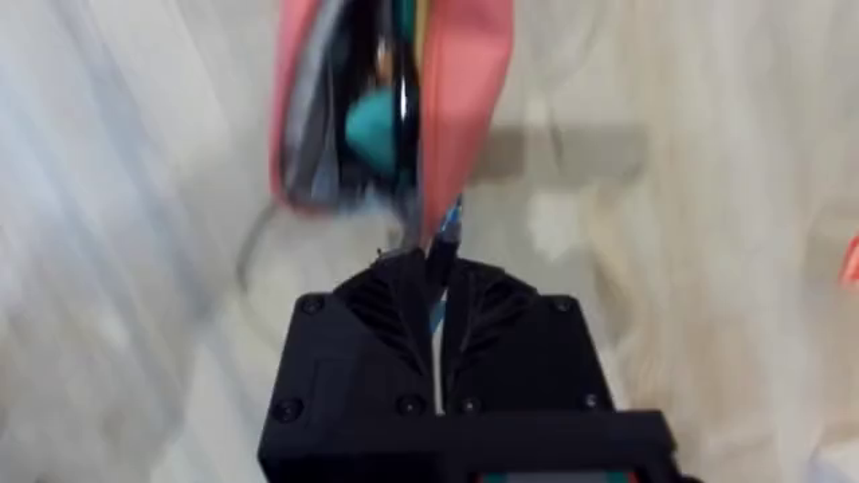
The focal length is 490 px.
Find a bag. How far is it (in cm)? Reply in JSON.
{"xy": [392, 65], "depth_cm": 24.7}
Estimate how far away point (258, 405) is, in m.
0.329
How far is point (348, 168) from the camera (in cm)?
25.3
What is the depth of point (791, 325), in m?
0.321
